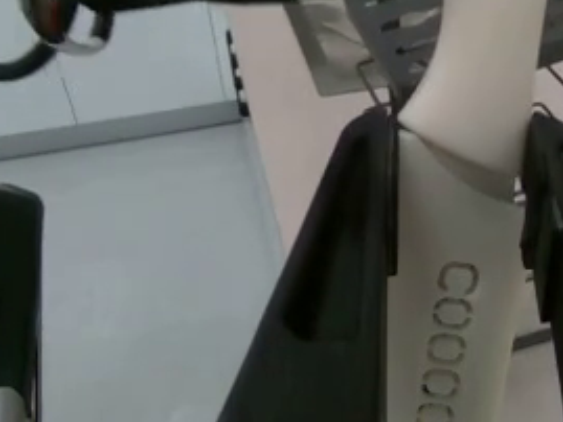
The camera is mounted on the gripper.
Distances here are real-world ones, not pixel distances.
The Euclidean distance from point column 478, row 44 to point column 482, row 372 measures 63 mm.
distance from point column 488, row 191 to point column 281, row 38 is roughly 531 mm
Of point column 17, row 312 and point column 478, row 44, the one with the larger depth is point column 17, row 312.
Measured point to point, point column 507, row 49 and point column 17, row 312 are 420 mm apart.
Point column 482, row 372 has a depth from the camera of 127 mm.
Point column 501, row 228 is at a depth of 115 mm.
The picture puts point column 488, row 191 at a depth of 113 mm.
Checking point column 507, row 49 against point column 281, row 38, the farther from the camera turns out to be point column 281, row 38.
